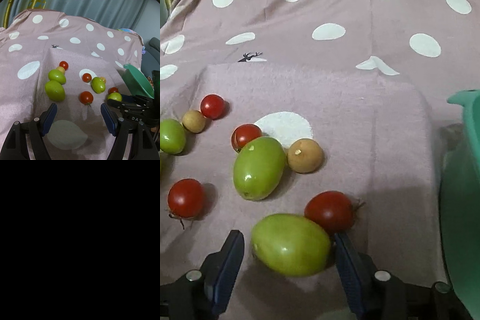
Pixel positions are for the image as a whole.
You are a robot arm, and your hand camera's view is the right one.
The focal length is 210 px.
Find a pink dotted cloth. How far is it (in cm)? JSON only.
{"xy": [357, 96], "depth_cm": 19.4}
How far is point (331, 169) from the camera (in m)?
0.16
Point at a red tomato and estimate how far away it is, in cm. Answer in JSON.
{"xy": [329, 211], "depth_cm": 12.0}
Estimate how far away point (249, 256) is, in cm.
13.1
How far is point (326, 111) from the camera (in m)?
0.20
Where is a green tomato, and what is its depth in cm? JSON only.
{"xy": [291, 248], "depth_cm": 10.0}
